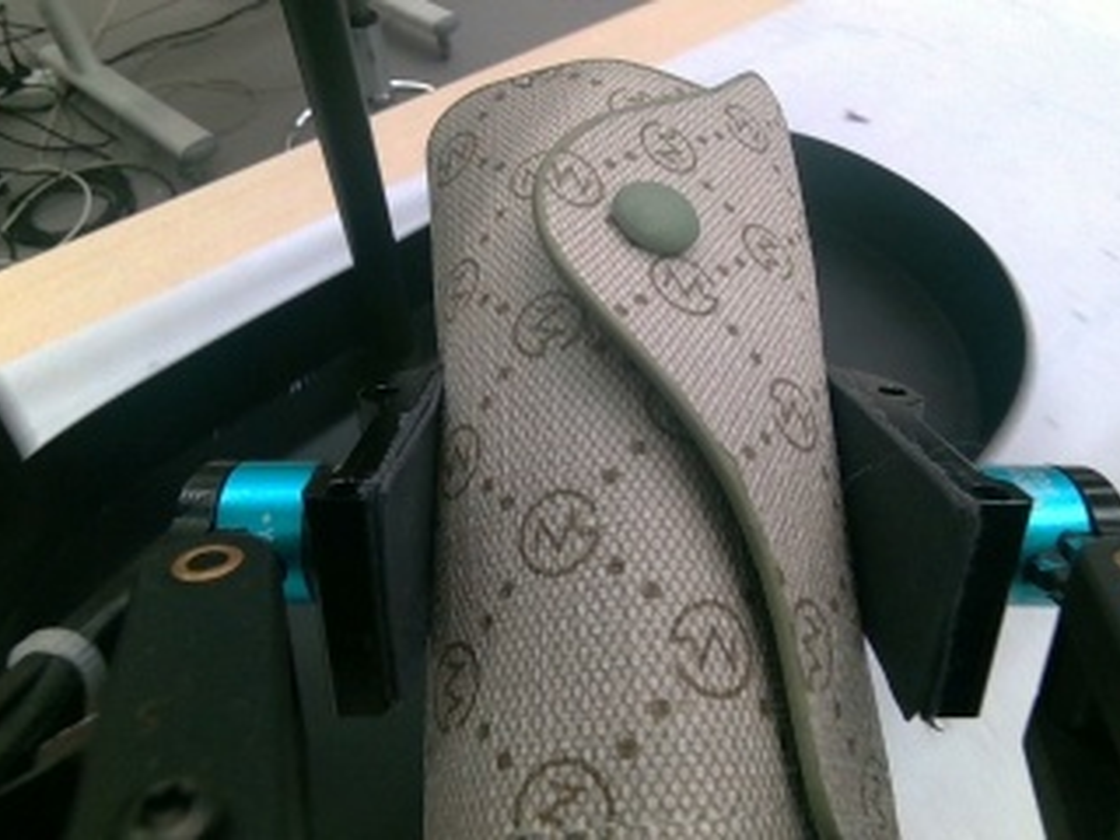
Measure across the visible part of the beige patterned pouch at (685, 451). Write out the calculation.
Physical span ≈ 4.7 cm
Opposite edges: (446, 451), (831, 451)
Span in the image = 831 - 446 = 385 px
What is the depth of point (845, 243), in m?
0.25
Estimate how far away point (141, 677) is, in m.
0.06
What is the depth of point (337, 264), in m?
0.28
